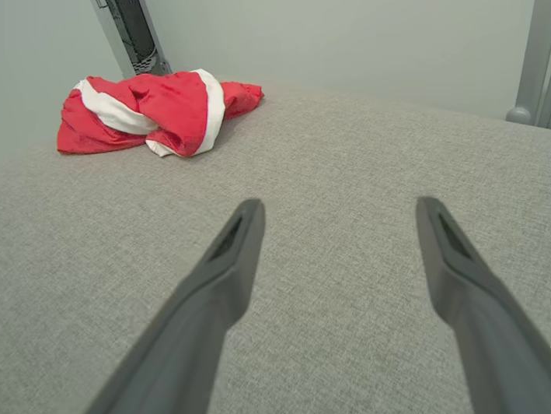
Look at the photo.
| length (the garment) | 20.9 cm |
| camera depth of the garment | 36.3 cm |
